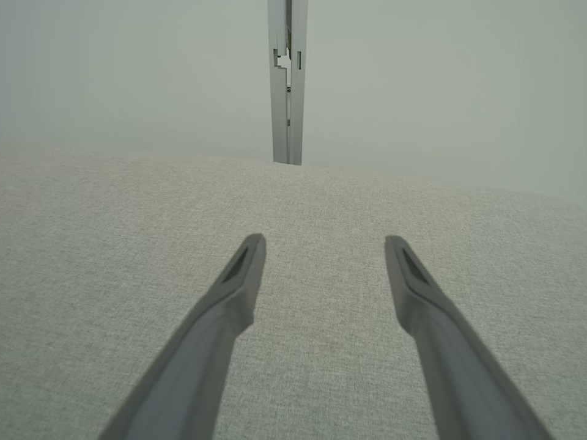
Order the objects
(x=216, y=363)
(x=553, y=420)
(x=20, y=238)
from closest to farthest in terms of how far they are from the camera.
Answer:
1. (x=216, y=363)
2. (x=553, y=420)
3. (x=20, y=238)

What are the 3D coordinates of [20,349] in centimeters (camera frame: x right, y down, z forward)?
(-18.2, 8.7, 20.7)

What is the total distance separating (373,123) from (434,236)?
0.459 meters

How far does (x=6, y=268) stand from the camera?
0.265 meters

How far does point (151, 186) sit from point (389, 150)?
54.3cm

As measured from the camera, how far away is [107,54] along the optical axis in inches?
28.13

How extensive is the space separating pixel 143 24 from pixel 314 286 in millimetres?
725

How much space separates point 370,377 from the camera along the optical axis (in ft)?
0.615

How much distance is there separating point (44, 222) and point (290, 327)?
11.01 inches

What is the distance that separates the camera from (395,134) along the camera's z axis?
0.696 m

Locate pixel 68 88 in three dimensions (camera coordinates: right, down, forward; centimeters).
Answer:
(-56.6, -33.2, 78.0)

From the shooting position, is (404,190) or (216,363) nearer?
(216,363)

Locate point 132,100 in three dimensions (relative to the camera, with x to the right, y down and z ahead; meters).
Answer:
(-0.396, -0.297, 0.768)

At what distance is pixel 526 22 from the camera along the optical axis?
21.18 inches

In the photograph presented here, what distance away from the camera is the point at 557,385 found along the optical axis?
0.590 ft

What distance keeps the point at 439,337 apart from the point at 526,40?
0.752m

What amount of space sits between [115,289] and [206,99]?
602 mm

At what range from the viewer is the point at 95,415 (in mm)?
176

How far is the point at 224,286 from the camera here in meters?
0.086

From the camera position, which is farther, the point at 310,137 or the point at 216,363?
the point at 310,137

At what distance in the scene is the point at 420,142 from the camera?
0.695 meters

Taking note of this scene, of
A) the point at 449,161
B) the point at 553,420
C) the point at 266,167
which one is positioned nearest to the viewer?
the point at 553,420

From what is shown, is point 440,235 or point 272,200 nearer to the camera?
point 440,235
